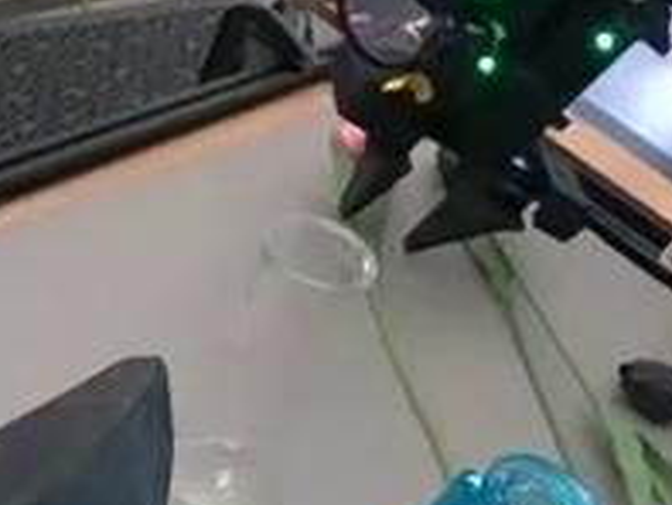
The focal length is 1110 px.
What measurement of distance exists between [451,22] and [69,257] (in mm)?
239

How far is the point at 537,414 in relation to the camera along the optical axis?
640 mm

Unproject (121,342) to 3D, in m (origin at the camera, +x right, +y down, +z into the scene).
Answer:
(-0.107, 0.045, 0.558)

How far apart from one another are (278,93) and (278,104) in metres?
0.017

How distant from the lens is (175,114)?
0.727 m

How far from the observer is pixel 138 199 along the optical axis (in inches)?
25.51

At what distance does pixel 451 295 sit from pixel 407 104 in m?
0.140

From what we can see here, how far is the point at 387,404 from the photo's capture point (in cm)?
60.0

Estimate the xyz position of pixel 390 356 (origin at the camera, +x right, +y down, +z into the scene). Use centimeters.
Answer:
(3.2, 5.9, 63.1)

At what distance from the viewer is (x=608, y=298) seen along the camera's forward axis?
2.489ft

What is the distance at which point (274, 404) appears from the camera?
567 mm

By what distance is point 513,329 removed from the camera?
2.278ft

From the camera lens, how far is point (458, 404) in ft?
2.041

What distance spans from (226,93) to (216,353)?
0.250m

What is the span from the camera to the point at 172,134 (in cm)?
72.1

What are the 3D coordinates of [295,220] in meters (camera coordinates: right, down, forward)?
(-0.016, -0.013, 0.444)
